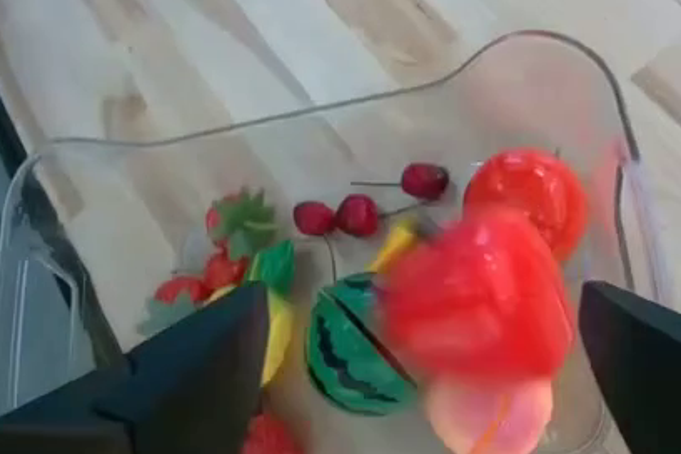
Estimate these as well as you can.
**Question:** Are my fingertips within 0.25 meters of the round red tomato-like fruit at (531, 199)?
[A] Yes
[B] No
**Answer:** A

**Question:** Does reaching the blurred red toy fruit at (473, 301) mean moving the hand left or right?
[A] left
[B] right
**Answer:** B

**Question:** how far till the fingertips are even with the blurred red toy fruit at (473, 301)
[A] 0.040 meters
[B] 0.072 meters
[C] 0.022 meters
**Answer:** B

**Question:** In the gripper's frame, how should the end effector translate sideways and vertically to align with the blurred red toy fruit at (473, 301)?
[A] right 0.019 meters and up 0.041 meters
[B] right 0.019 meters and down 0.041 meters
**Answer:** B

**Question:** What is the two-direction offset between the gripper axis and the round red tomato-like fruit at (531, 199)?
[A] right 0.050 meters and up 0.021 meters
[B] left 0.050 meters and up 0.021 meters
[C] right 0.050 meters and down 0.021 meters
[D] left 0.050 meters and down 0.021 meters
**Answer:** C

